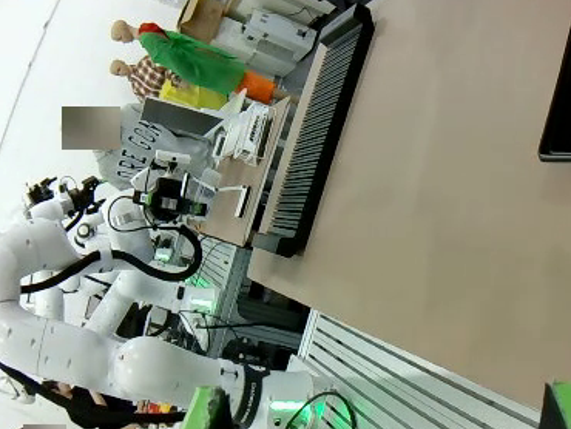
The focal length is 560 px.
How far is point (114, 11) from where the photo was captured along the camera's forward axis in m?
5.28

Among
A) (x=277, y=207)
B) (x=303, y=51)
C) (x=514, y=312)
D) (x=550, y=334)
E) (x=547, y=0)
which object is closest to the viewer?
(x=550, y=334)

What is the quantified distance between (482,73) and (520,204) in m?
0.20

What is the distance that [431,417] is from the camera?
28.49 inches

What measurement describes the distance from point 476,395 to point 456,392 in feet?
0.13

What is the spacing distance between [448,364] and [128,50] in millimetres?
5495

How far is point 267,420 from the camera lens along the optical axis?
102.0cm

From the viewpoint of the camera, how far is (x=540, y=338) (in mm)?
393

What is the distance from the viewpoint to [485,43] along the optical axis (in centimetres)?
60.8

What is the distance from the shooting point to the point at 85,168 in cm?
536.6

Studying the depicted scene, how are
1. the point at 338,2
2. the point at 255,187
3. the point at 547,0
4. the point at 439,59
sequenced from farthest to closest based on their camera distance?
the point at 338,2
the point at 255,187
the point at 439,59
the point at 547,0

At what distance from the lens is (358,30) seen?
0.98 meters

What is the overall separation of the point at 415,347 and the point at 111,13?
555.2cm

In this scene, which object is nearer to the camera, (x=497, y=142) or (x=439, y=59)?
(x=497, y=142)

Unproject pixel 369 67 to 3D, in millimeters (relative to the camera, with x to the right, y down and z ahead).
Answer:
(141, -257, 938)

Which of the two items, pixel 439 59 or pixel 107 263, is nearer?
pixel 439 59

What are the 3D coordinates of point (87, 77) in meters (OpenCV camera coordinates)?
(-2.019, -1.365, 5.276)

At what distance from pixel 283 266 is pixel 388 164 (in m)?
0.36

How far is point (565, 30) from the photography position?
0.47 metres

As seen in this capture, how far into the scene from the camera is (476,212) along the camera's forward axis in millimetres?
530

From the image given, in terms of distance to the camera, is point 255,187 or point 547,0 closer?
point 547,0

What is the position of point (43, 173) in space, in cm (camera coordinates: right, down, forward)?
(-241.7, -41.7, 520.4)

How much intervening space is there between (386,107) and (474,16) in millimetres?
211
